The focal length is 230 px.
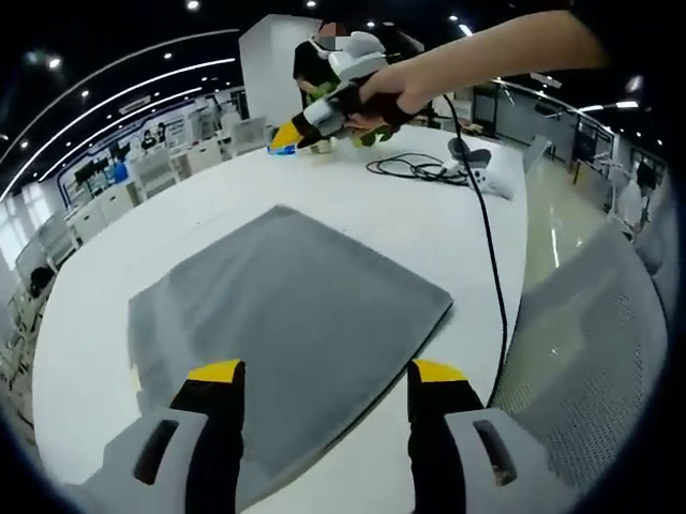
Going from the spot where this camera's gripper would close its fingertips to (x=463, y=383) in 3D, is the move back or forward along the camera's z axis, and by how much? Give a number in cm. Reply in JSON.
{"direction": "back", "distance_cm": 4.7}

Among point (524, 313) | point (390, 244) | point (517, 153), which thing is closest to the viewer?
point (524, 313)

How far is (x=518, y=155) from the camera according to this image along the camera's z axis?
3.122 ft

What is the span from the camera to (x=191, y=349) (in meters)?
0.212

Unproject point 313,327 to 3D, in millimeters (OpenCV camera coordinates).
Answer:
(-25, 71, 236)

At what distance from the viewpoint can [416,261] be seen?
305 mm

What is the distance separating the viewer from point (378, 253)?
323 millimetres

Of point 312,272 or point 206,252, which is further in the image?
point 206,252

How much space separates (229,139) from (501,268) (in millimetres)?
2959

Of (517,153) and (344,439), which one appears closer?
(344,439)

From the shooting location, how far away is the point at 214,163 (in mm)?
2230

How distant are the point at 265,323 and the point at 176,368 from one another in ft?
0.415

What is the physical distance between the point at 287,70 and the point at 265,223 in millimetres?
3240

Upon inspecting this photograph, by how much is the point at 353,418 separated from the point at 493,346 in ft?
0.542

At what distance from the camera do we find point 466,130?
4122mm

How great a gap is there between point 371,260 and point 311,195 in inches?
10.03

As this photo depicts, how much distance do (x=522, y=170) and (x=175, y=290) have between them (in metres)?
1.238

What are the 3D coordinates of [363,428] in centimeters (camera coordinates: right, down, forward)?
(2.3, 14.0, 15.1)

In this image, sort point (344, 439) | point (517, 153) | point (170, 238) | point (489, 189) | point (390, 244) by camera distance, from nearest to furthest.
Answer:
point (344, 439), point (390, 244), point (170, 238), point (489, 189), point (517, 153)

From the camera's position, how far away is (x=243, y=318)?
0.247m

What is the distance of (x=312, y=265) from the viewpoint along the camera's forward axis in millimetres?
312

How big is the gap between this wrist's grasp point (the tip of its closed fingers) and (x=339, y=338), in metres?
0.103

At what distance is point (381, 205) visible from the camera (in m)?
0.436

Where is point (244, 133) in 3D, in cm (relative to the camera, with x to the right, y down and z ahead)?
(-113.2, -157.5, 232.0)

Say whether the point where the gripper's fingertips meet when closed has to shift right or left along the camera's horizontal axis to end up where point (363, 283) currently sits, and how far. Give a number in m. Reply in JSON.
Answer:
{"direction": "right", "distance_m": 0.036}

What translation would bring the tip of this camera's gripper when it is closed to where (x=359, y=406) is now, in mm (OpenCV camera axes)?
(22, 75, 43)

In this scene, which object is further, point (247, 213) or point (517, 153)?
point (517, 153)
